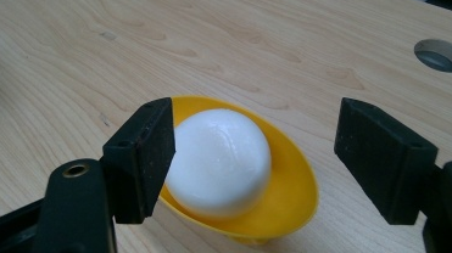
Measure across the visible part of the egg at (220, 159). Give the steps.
Real size ≈ 6.3 cm
Edges: (210, 216), (229, 110)
Size in pixels = √((229 - 210)² + (216 - 110)²) = 108 px
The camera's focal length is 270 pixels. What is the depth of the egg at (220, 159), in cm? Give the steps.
Distance = focal length · real size / size in pixels = 270 · 6.3 / 108 = 15.8 cm
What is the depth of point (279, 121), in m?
0.236
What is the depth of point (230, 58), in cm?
28.5
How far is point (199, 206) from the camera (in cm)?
14.0
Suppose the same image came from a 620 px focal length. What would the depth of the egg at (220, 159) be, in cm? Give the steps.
Distance = focal length · real size / size in pixels = 620 · 6.3 / 108 = 36.2 cm
